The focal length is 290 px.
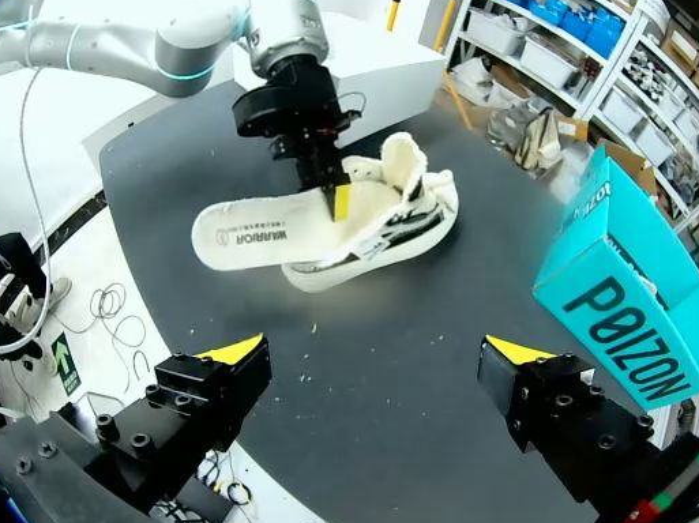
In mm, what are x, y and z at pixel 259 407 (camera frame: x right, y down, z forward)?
(-97, 154, 264)

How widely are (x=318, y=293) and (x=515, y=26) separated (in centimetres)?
228.9

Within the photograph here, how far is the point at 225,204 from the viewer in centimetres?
23.4

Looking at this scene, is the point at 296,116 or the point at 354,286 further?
the point at 354,286

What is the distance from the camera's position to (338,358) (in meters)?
0.302

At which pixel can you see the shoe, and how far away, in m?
(410,209), 0.302 m

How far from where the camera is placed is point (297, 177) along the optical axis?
42.1cm

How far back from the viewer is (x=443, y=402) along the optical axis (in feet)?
0.937

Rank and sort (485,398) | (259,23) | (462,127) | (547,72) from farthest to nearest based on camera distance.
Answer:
(547,72) > (462,127) > (485,398) > (259,23)

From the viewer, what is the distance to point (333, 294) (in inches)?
13.30

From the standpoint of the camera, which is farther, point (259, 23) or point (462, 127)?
point (462, 127)

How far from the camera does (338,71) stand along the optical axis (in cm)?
34.1

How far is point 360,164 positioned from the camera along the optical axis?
0.322 m

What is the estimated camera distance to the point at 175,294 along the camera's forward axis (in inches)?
12.23

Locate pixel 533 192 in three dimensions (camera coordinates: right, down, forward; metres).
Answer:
(0.372, -0.137, 0.486)

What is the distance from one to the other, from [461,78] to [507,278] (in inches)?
95.09

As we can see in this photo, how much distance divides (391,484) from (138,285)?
1.265 ft

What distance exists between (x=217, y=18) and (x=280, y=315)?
349mm
